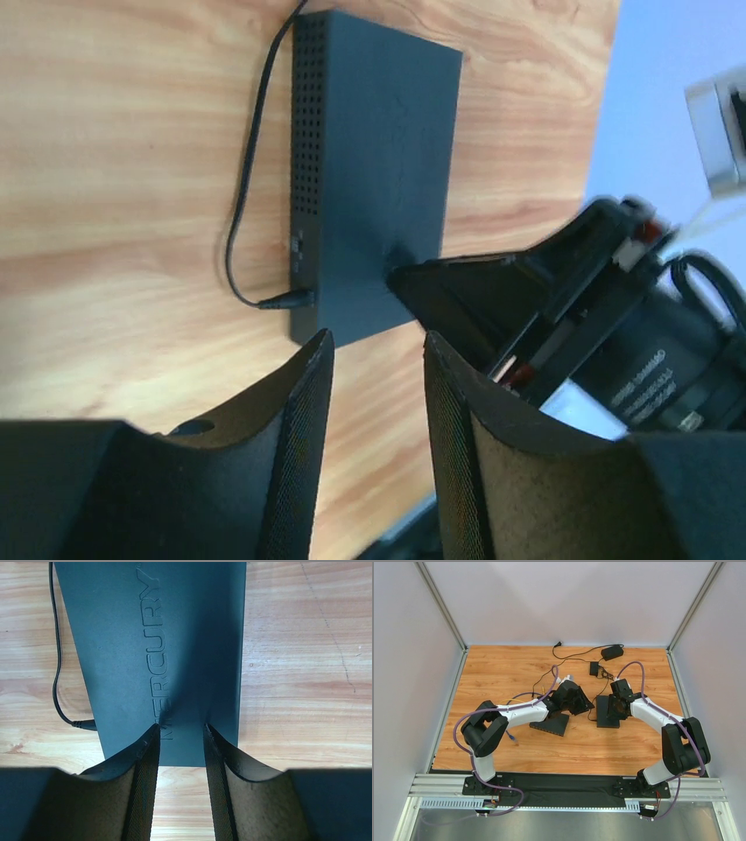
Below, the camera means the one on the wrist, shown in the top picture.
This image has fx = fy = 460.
Input: Given the gripper's current pointing direction, how far ahead of the fingertips is the slab at pixel (x=373, y=152), in m?
Output: 0.114
Input: What lateral offset separates the slab at pixel (x=373, y=152) from the gripper's fingertips, in m?
Output: left by 0.003
